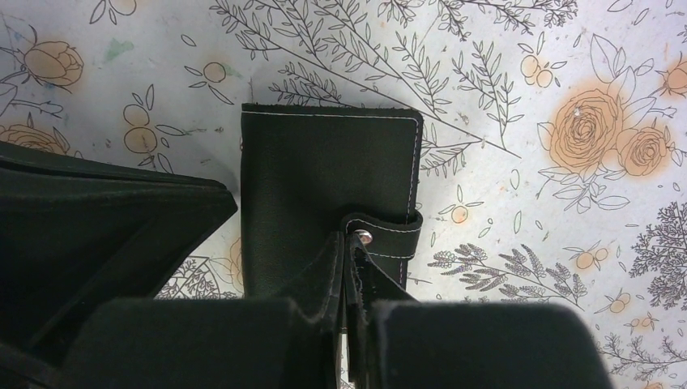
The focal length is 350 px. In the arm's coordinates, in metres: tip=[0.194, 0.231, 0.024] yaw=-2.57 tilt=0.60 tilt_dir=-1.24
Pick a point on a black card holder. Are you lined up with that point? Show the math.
Black card holder: at (330, 158)
Spot straight below the gripper: (338, 222)
Offset right in the picture ≈ -0.004 m
Offset up in the picture ≈ 0.034 m
Picture right, in the arm's axes = (cos(yaw), sin(yaw)) = (cos(-2.57), sin(-2.57)) = (-0.841, -0.541)
Picture up, in the arm's axes = (-sin(yaw), cos(yaw)) = (0.541, -0.841)
Move = offset right × picture right + offset up × picture up = -0.004 × (-0.841, -0.541) + 0.034 × (0.541, -0.841) = (0.022, -0.026) m
Goal = tip + move = (0.194, 0.231) + (0.022, -0.026) = (0.216, 0.205) m
Length of the move = √(0.022² + (-0.026)²) = 0.034 m
Lined up (within 0.02 m)? 0.034 ≥ 0.02, so no
